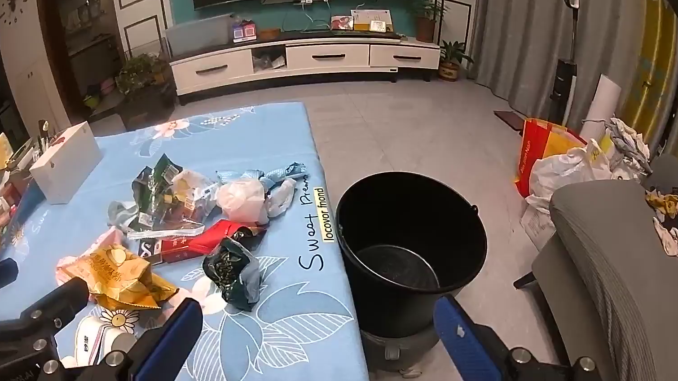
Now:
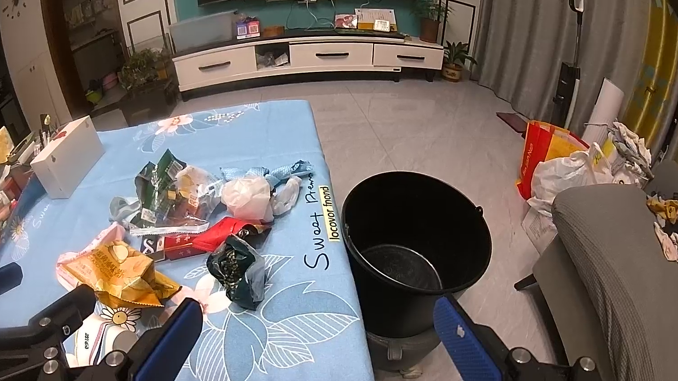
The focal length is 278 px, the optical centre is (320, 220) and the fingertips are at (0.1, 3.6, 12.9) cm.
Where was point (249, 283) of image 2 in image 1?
[243, 284]
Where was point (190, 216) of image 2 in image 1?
[186, 219]
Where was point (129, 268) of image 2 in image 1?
[126, 271]
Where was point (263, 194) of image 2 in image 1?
[258, 197]
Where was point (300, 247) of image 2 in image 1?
[294, 249]
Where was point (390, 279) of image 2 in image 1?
[385, 279]
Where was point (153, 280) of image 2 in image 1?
[150, 282]
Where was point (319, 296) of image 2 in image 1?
[313, 296]
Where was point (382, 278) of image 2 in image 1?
[376, 278]
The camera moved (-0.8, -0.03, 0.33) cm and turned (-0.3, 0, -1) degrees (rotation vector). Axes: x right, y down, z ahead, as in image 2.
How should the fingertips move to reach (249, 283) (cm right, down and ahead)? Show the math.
In image 1: (243, 284)
Lens distortion: small
Without the rotation = (243, 284) rotated by (0.3, 0, 1) degrees = (242, 281)
Shift in x = 242 - 249 = -7 px, too small to triangulate
Estimated depth ~ 26.4 cm
Right of the camera ~ -7.1 cm
Down from the camera ~ 6.3 cm
Offset = (right, down, depth) - fingertips = (-7.1, 6.3, 26.4) - (0.1, 3.6, 12.9) = (-7.2, 2.7, 13.5) cm
Between the fingers? no
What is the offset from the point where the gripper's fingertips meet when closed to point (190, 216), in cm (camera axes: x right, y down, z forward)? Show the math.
In image 1: (186, 219)
Lens distortion: small
Without the rotation = (186, 219) rotated by (0.3, 0, 1) degrees = (186, 215)
Shift in x = 186 - 190 = -4 px, too small to triangulate
Estimated depth ~ 33.3 cm
Right of the camera ~ -17.0 cm
Down from the camera ~ -0.5 cm
Offset = (right, down, depth) - fingertips = (-17.0, -0.5, 33.3) - (0.1, 3.6, 12.9) = (-17.1, -4.1, 20.4) cm
Between the fingers? no
